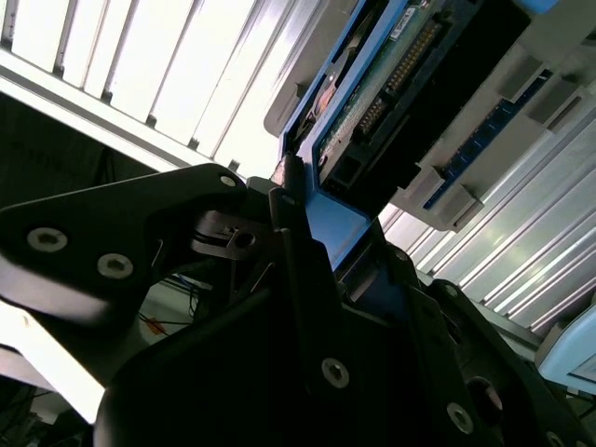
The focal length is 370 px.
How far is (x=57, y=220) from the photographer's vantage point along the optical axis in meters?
0.072

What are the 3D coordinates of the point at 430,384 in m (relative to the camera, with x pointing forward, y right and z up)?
(0.073, 0.027, -0.032)

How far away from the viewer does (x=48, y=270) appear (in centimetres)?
6.3

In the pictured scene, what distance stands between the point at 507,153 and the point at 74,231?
0.339m

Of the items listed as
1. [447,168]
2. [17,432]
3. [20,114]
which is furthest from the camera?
[17,432]

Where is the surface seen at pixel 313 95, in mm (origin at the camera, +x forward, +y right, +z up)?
(217, 10, 74)

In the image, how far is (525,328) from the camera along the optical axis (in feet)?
1.442

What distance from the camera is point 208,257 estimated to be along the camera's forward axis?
10.6cm

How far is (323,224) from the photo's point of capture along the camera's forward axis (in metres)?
0.129

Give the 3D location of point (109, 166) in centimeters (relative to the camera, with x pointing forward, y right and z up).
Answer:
(117.6, -60.2, 17.7)

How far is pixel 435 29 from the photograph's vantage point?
0.102 meters

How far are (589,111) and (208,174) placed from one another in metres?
0.343

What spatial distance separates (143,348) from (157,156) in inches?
11.59

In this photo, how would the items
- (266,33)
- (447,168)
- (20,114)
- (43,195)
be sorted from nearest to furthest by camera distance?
(266,33) → (447,168) → (20,114) → (43,195)

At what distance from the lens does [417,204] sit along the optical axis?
32.3 cm

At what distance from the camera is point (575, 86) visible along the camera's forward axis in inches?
10.67

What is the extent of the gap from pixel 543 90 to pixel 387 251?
0.850ft

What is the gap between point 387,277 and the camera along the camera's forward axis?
11.0 centimetres

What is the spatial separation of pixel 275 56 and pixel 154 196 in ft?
0.771

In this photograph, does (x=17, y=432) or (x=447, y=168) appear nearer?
(x=447, y=168)

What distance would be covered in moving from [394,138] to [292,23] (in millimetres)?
206

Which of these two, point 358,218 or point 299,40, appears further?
point 299,40

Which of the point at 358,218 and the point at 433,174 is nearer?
the point at 358,218
